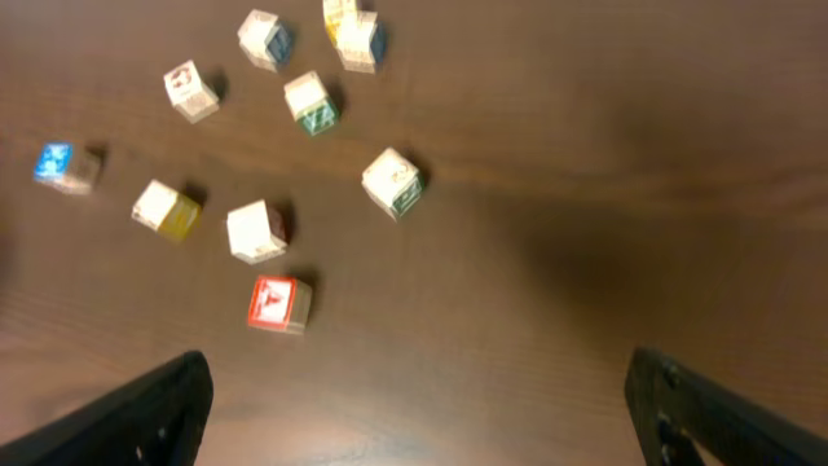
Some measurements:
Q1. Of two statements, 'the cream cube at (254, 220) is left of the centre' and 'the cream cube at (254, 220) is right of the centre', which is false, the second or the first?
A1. The second.

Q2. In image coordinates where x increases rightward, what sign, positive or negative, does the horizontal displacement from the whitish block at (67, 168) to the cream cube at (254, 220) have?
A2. Positive.

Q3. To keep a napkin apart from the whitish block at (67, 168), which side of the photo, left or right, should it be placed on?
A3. Right.

